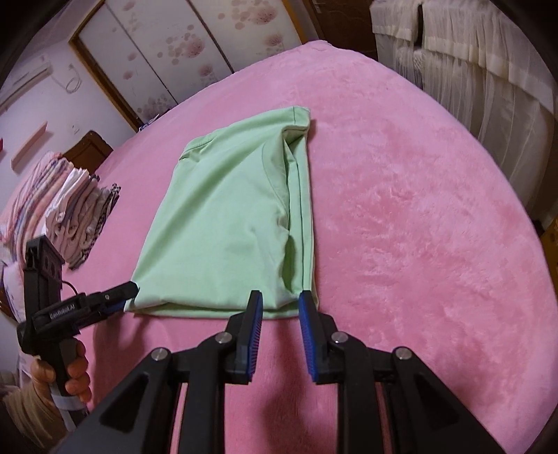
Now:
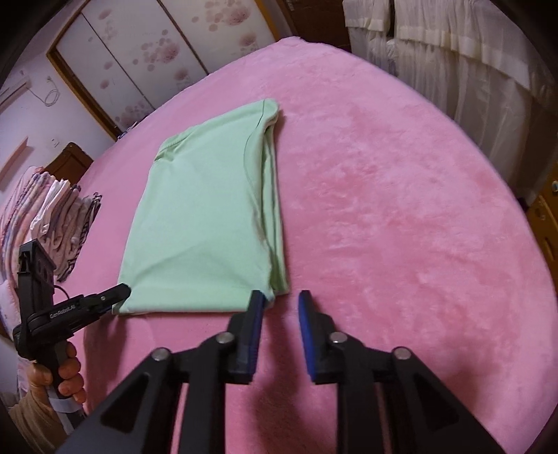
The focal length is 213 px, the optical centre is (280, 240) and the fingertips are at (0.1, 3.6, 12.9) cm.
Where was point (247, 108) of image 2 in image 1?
[276, 114]
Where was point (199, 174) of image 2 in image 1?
[228, 179]
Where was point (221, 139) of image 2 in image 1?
[252, 145]
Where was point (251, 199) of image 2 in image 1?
[278, 208]
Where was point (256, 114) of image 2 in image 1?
[287, 122]
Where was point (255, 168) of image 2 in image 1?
[282, 177]
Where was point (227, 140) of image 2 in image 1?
[254, 146]
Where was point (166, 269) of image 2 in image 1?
[184, 271]
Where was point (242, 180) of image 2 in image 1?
[269, 189]
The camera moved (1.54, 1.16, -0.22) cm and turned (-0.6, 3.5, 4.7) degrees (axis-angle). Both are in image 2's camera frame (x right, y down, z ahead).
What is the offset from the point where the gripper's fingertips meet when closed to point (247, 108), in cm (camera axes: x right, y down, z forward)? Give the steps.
Same point in image 1: (276, 114)
Lens distortion: too large to triangulate
Depth ~ 25.9 cm
Right of the camera ~ -4.7 cm
Down from the camera ~ -18.8 cm
Offset = (right, down, depth) - fingertips = (-4.7, -18.8, 25.9) - (0.1, 3.6, 12.9) = (-4.8, -22.4, 13.0) cm
Between the fingers? no
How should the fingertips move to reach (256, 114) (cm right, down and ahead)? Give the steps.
Same point in image 1: (287, 122)
Lens distortion: too large to triangulate
Depth ~ 25.0 cm
Right of the camera ~ -3.2 cm
Down from the camera ~ -17.0 cm
Offset = (right, down, depth) - fingertips = (-3.2, -17.0, 25.0) - (0.1, 3.6, 12.9) = (-3.3, -20.6, 12.1) cm
Between the fingers? no
